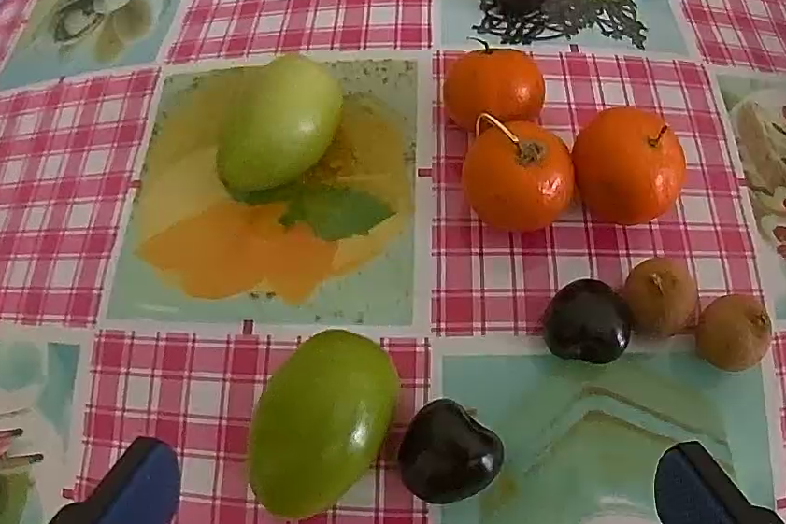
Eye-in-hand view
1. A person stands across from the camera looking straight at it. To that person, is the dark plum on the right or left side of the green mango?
left
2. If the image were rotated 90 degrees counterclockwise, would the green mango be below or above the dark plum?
below
